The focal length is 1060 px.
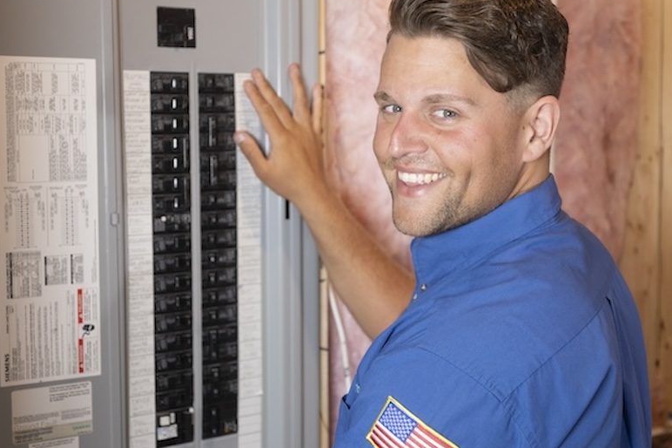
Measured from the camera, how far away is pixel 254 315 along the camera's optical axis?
172 cm

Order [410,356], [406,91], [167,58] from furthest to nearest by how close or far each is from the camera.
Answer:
[167,58] > [406,91] > [410,356]

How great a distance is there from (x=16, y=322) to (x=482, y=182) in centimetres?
68

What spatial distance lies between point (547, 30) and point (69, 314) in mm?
780

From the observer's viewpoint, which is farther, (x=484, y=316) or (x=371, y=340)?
(x=371, y=340)

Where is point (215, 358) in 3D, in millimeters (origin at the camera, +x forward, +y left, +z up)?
(1692, 191, -213)

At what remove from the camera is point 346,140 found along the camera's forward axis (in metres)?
1.81

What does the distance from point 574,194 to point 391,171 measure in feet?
2.43

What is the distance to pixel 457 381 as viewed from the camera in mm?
1115

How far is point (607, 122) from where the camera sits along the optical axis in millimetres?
2129

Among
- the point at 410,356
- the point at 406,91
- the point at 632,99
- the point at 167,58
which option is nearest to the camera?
the point at 410,356

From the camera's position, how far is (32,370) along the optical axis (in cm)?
153

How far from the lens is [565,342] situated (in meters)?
1.17

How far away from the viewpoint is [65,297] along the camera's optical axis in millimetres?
1541

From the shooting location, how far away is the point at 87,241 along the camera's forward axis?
155 centimetres

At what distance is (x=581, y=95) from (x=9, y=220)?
1.13 meters

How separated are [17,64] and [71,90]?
0.26ft

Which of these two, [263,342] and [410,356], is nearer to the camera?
[410,356]

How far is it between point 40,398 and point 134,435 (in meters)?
0.17

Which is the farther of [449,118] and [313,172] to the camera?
[313,172]

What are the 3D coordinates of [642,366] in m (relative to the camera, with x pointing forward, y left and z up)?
(1.50, -0.44, -0.20)

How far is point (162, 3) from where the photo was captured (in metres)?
1.59

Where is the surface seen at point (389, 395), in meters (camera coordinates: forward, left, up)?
(1.14, -0.06, -0.18)
